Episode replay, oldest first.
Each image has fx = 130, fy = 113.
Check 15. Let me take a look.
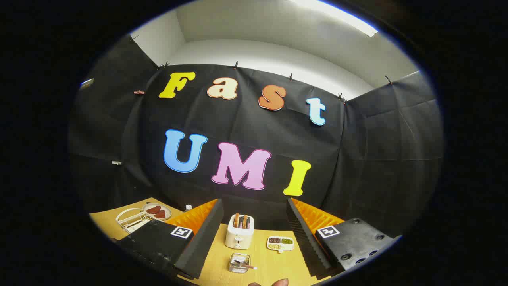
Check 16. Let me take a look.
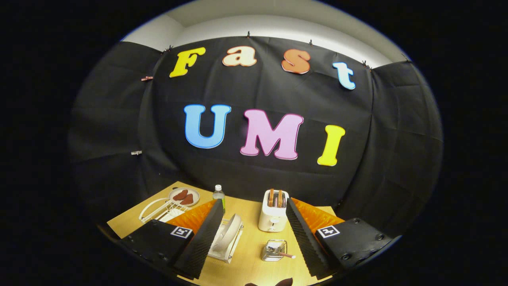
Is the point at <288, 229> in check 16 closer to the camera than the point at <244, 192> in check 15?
yep

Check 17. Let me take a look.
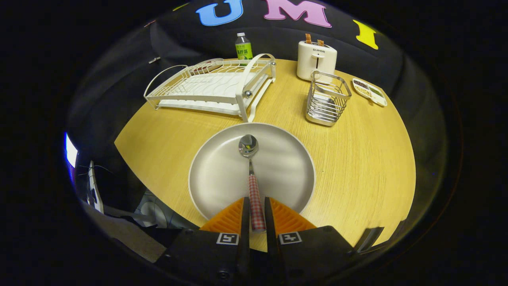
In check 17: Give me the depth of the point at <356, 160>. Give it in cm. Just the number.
19.5

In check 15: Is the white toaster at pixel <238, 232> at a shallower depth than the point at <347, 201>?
yep

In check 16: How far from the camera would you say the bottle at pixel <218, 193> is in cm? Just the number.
52.7

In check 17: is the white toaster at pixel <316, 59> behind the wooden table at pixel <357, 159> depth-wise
yep

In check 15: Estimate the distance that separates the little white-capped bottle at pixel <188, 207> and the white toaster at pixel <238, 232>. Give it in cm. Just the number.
26.9

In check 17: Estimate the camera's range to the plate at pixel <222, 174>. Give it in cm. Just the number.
20.6

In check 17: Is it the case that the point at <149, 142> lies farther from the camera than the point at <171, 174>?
yep

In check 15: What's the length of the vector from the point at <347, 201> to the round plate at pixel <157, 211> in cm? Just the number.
130.2

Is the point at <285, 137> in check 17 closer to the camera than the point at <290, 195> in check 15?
yep

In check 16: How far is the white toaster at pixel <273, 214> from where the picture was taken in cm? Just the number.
44.0

